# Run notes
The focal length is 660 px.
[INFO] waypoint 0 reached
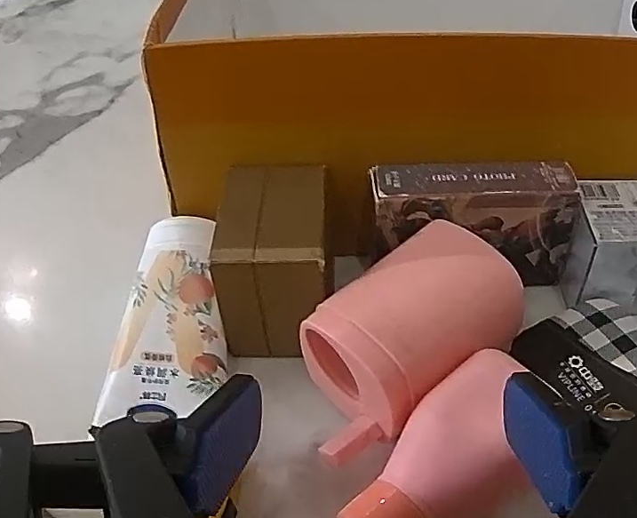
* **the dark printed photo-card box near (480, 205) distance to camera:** 10 in
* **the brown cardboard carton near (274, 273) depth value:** 10 in
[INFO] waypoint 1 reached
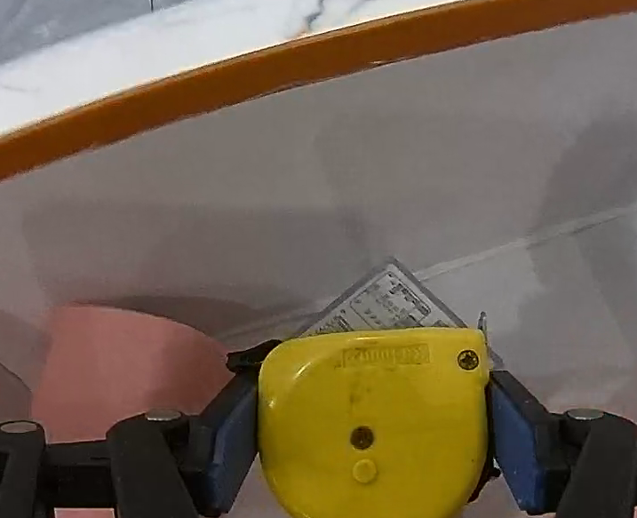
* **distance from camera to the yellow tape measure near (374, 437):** 5 in
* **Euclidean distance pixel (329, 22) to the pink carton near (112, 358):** 8 in
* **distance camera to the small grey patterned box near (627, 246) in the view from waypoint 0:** 10 in
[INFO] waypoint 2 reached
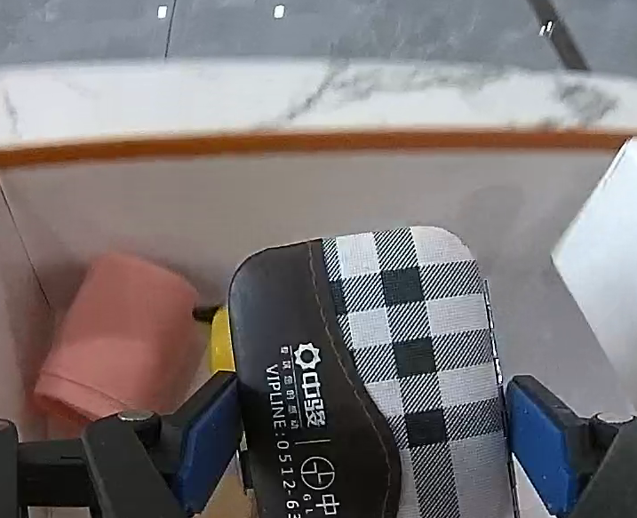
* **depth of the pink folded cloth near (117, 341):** 10 in
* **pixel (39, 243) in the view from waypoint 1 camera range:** 6 in
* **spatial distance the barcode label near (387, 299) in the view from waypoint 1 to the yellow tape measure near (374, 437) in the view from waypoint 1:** 2 in
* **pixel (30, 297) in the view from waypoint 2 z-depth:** 11 in
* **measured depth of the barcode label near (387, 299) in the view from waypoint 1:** 7 in
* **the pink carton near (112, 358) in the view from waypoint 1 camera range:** 7 in
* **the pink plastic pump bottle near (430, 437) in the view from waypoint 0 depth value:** 8 in
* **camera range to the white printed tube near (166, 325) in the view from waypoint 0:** 11 in
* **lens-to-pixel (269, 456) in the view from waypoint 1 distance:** 5 in
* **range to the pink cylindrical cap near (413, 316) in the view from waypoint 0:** 9 in
